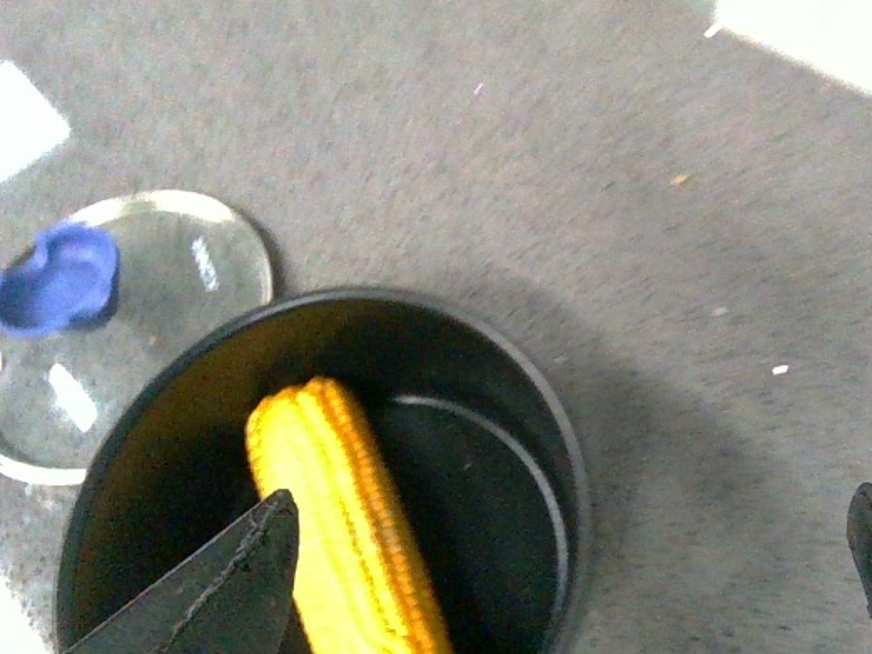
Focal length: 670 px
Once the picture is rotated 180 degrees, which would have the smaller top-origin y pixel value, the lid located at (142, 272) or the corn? the corn
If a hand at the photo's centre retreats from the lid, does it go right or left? right
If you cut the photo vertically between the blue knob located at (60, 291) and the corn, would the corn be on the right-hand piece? yes
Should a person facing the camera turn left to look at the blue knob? no
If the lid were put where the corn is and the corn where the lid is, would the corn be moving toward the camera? no
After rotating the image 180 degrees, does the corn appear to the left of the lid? yes
